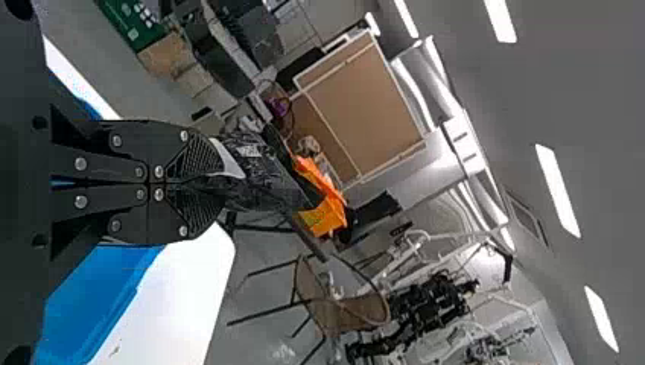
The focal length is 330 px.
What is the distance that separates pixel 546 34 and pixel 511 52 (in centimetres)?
52.6

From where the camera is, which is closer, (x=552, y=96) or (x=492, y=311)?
(x=552, y=96)

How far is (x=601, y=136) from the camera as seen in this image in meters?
2.672

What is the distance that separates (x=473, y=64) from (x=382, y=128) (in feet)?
4.487

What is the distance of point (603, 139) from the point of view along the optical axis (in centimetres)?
267.3

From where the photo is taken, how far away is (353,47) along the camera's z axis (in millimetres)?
3482

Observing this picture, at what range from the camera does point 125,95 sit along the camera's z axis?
2.401 metres

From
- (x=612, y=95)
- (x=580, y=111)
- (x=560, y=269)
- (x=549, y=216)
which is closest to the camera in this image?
(x=612, y=95)

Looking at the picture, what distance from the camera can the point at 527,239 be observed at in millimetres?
5283

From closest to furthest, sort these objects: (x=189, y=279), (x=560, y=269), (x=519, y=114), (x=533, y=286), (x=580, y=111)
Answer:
1. (x=189, y=279)
2. (x=580, y=111)
3. (x=519, y=114)
4. (x=560, y=269)
5. (x=533, y=286)

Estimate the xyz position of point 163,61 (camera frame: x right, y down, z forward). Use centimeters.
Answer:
(-147.8, -108.2, 296.2)

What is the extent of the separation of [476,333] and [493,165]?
242.7cm

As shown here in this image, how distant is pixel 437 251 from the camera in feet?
16.808

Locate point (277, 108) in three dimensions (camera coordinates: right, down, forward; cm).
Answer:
(-48.3, -70.7, 322.3)

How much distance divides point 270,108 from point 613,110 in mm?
2785

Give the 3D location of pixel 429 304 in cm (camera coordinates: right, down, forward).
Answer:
(91.7, 110.9, 294.1)

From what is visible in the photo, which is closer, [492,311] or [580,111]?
[580,111]

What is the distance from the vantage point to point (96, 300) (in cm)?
38.0

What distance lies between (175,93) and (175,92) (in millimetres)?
25

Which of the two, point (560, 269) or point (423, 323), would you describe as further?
point (560, 269)

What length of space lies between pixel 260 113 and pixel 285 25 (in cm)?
475.3

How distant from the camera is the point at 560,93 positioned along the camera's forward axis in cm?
284.1

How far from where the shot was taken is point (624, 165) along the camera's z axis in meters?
2.601
